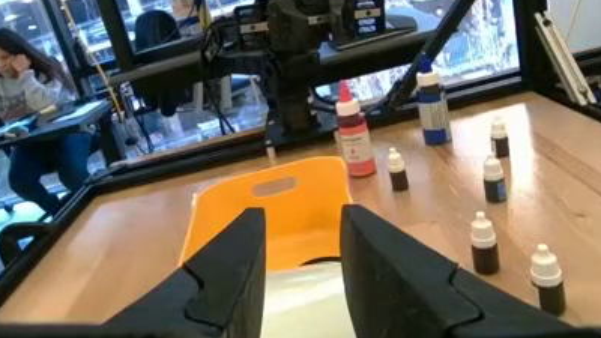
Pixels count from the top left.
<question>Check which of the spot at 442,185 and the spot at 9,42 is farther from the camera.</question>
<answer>spot at 9,42</answer>
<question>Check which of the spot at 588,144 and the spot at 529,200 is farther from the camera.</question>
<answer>spot at 588,144</answer>
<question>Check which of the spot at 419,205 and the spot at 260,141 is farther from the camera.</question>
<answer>spot at 260,141</answer>
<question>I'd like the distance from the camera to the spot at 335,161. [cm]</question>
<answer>51.1</answer>
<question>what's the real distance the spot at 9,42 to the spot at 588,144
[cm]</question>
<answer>271.8</answer>
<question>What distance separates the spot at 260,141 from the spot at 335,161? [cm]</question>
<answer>39.1</answer>
